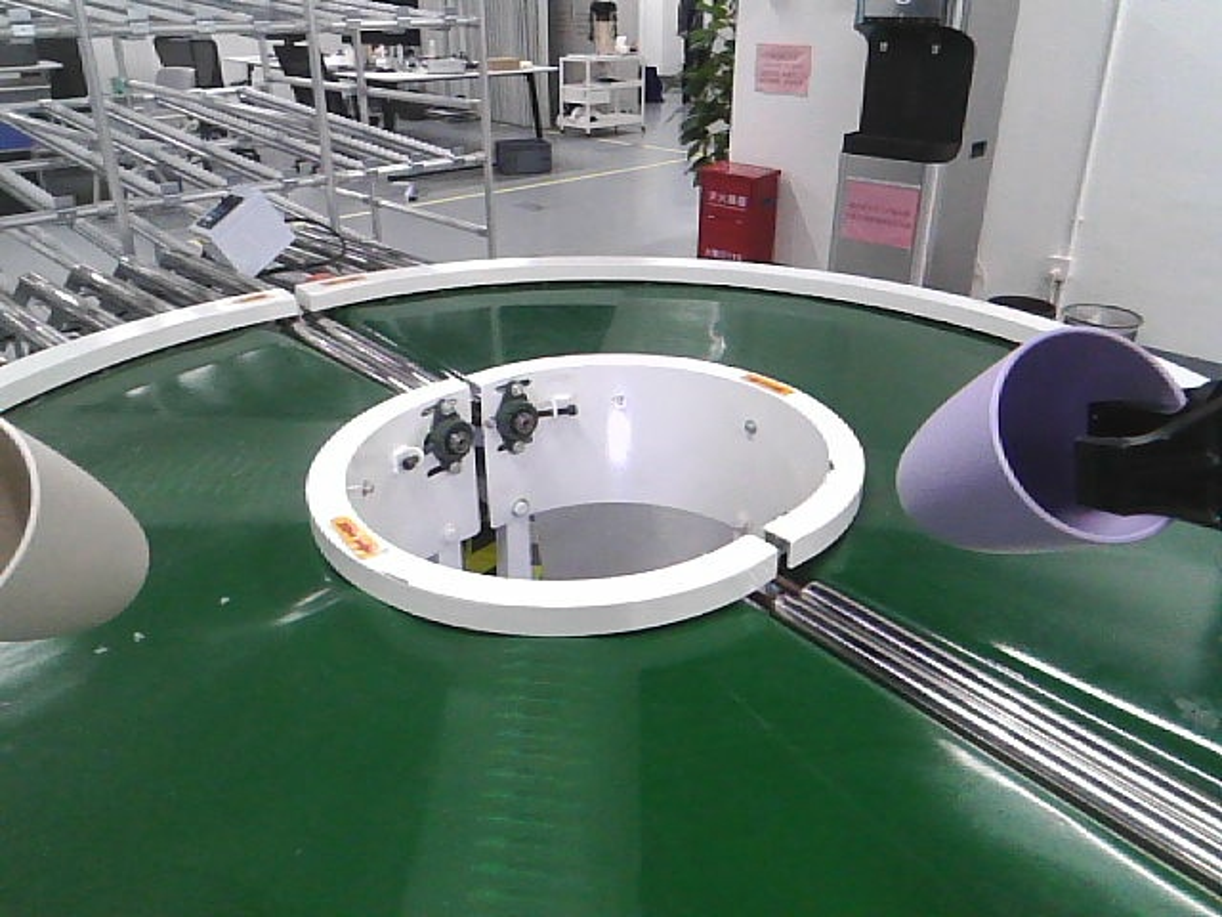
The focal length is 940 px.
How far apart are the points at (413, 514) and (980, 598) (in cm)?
70.8
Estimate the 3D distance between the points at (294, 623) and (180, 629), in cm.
10.6
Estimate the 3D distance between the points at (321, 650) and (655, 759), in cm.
31.6
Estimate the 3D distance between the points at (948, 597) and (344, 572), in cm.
58.5
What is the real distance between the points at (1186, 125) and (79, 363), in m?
3.063
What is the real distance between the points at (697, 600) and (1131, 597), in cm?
43.3
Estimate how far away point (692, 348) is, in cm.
154.9
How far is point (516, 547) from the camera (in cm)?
141.9
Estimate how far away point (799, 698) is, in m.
0.773
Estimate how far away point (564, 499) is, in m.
1.419
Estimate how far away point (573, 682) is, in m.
0.783
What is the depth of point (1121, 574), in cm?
94.7
